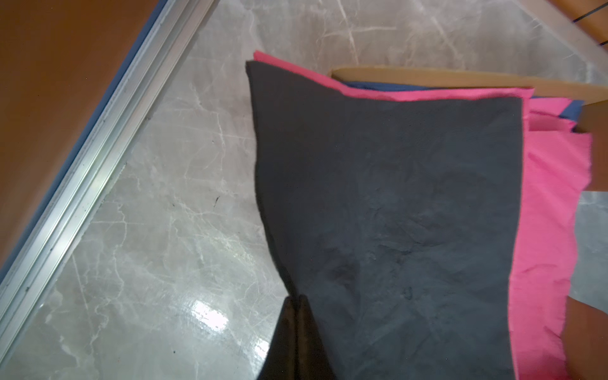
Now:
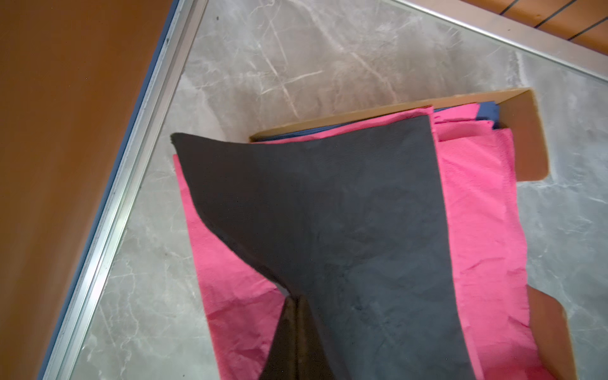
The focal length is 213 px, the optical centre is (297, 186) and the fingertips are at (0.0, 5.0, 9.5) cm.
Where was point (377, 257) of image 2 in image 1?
[439, 246]
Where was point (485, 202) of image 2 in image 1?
[552, 206]
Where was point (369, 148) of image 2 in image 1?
[454, 122]
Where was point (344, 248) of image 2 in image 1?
[403, 231]
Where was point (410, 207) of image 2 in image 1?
[484, 197]
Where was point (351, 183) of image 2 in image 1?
[424, 159]
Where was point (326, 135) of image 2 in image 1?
[406, 98]
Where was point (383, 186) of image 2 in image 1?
[461, 168]
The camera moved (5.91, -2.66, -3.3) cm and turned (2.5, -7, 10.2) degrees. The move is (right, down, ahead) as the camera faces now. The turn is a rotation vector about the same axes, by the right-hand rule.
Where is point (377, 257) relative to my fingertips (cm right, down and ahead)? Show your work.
In image 1: (439, 246)
Lens distortion: small
Corrected for the turn = (439, 246) rotated by (-2.5, 7, -10.2) degrees = (493, 231)
Shift in x = 493 - 377 = 116 px
Pixels from centre = 493 - 297 = 196 px
Depth = (focal length × move right - pixels from centre × move ahead) / shift = (213 × 5.91 - 196 × (-3.3)) / 116 = (1258.83 - (-646.8)) / 116 = 1905.63 / 116 = 16.4 cm
Right of the camera ≈ 6.2 cm
Down from the camera ≈ 5.1 cm
From the fingertips = (right, down, depth) - fingertips = (6.2, 5.1, 16.4) - (0.0, 5.0, 9.5) = (6.2, 0.1, 6.9) cm
Between the fingers? no
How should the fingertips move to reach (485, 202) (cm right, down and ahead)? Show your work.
In image 1: (552, 206)
Lens distortion: small
Corrected for the turn = (552, 206) rotated by (-2.5, 7, -10.2) degrees = (627, 163)
Shift in x = 627 - 485 = 142 px
Pixels from centre = 627 - 297 = 330 px
Depth = (focal length × move right - pixels from centre × move ahead) / shift = (213 × 5.91 - 330 × (-3.3)) / 142 = (1258.83 - (-1089)) / 142 = 2347.83 / 142 = 16.5 cm
Right of the camera = (x - centre x) × depth / focal length = (485 - 297) × 16.5 / 213 = 14.6 cm
Down from the camera = (y - centre y) × depth / focal length = (202 - 186) × 16.5 / 213 = 1.2 cm
From the fingertips = (right, down, depth) - fingertips = (14.6, 1.2, 16.5) - (0.0, 5.0, 9.5) = (14.6, -3.8, 7.0) cm
Between the fingers? no
